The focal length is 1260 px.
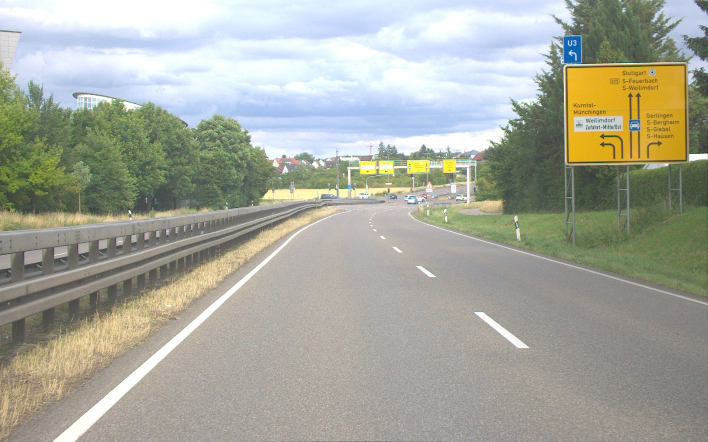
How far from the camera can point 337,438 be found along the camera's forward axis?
8001 mm

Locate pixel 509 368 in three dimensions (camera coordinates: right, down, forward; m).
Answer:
(1.42, 1.36, 11.38)

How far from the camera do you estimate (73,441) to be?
791 centimetres

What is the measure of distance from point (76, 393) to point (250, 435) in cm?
219

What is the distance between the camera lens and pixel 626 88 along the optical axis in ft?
135

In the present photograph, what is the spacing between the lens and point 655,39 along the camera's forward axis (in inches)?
2854

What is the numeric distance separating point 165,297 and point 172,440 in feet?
33.2

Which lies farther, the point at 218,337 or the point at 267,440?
the point at 218,337

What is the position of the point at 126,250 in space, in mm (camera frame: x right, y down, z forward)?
(-3186, 476, 17872)

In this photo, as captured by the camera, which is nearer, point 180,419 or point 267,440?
point 267,440

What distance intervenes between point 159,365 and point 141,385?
120 centimetres

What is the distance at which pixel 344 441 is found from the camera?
7.92 metres

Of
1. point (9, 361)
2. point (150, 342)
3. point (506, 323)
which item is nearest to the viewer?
point (9, 361)

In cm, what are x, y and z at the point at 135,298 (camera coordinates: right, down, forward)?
(-314, 118, 1833)

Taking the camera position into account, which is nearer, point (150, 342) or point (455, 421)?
point (455, 421)

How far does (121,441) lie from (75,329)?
6316 mm

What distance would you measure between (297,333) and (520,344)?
2.62 metres

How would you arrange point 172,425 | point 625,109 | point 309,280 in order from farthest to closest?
point 625,109 → point 309,280 → point 172,425

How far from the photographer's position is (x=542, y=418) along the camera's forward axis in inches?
346

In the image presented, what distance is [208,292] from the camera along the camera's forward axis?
63.3ft

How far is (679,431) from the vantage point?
8.43 meters

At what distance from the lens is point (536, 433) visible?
8.30m

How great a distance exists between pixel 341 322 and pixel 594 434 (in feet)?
24.6
